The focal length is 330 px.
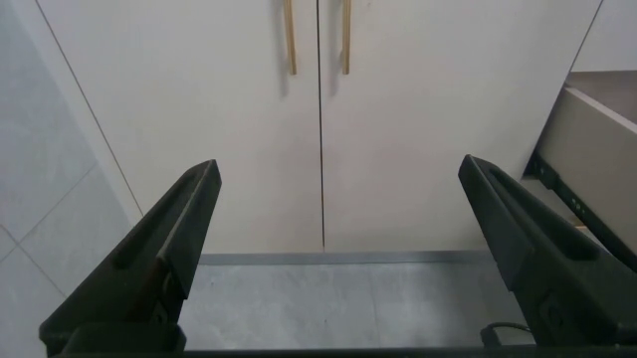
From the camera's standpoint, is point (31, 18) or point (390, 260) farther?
point (390, 260)

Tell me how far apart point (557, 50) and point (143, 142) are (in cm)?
70.9

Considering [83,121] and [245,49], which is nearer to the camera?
[245,49]

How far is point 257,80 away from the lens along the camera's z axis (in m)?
0.520

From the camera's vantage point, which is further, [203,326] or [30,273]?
[203,326]

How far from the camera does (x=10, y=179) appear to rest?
1.480 ft

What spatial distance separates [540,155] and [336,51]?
0.436 m

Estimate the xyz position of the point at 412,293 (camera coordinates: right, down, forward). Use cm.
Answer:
(23.3, 27.2, 79.2)

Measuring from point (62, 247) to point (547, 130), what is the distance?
0.877 meters

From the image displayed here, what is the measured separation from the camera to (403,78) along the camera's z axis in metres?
0.518

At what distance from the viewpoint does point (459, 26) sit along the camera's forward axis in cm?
46.9

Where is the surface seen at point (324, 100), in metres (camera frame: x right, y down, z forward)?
(0.012, -0.139, 0.543)

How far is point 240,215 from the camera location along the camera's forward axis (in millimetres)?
702

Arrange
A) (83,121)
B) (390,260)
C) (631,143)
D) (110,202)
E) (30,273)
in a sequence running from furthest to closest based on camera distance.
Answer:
1. (390,260)
2. (110,202)
3. (83,121)
4. (30,273)
5. (631,143)

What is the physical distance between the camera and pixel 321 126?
1.880 ft

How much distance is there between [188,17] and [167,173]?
0.985ft

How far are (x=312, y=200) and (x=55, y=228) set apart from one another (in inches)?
17.72

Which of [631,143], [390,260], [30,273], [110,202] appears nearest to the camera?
[631,143]

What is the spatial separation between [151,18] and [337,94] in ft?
0.982

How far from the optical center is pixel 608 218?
46.6 centimetres

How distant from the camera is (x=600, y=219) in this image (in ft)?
1.578

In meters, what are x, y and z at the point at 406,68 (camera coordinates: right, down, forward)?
(0.140, -0.183, 0.508)

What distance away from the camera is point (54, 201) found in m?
0.521
